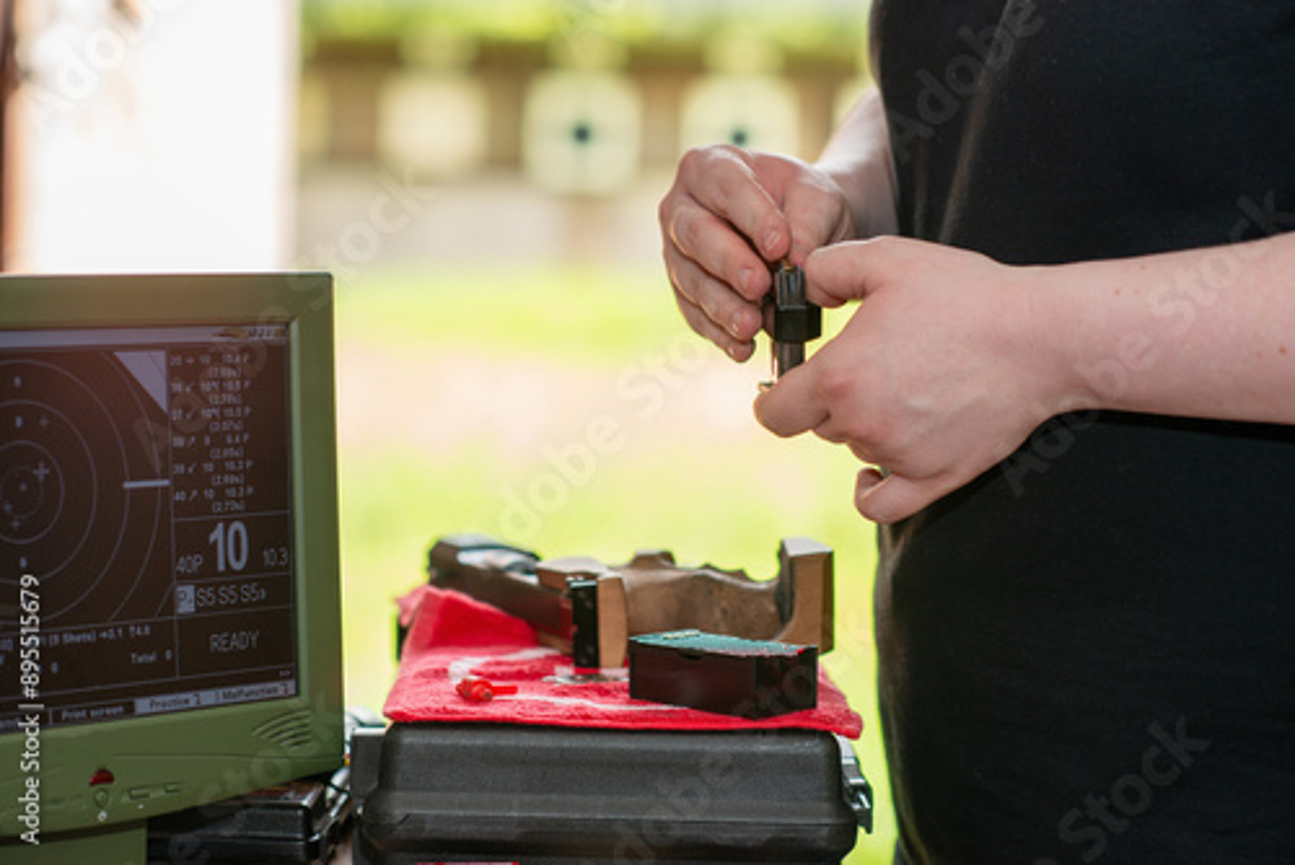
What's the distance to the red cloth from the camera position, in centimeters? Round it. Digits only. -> 127
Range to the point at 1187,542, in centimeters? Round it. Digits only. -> 116
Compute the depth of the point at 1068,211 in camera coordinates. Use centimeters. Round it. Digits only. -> 120
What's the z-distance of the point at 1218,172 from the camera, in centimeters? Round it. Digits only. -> 115
